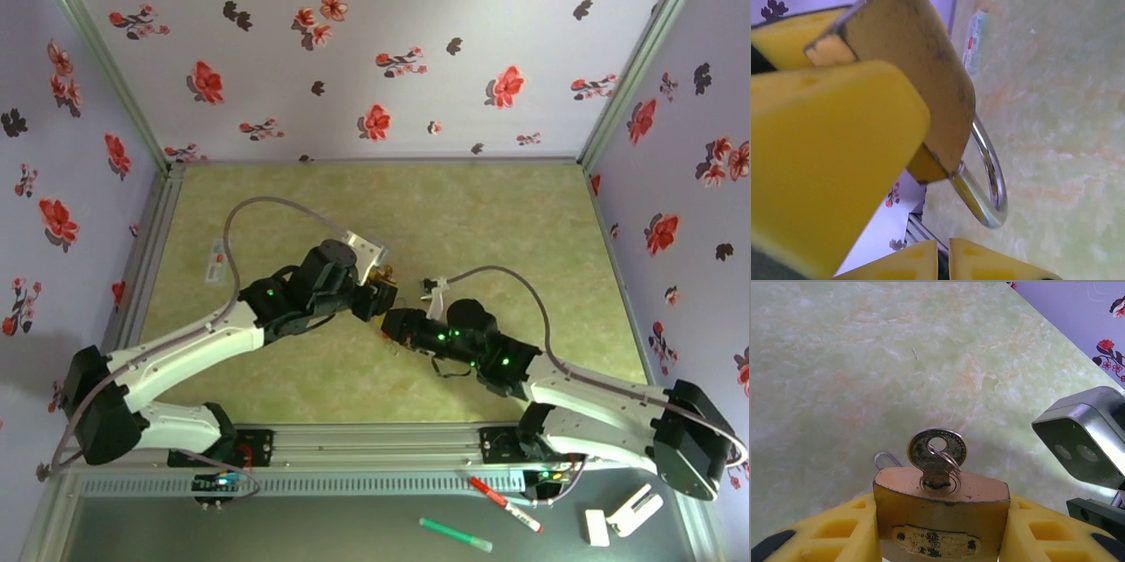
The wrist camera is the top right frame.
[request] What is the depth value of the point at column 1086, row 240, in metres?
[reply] 0.247 m, roughly.
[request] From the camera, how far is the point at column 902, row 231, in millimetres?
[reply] Depth: 734 mm.
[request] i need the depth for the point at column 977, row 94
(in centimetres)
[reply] 49.2 cm, roughly.
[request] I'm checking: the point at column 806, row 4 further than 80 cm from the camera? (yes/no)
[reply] no
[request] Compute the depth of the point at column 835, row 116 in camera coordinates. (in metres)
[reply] 0.039 m or so.
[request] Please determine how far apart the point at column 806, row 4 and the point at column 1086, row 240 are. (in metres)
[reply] My estimate is 0.721 m.
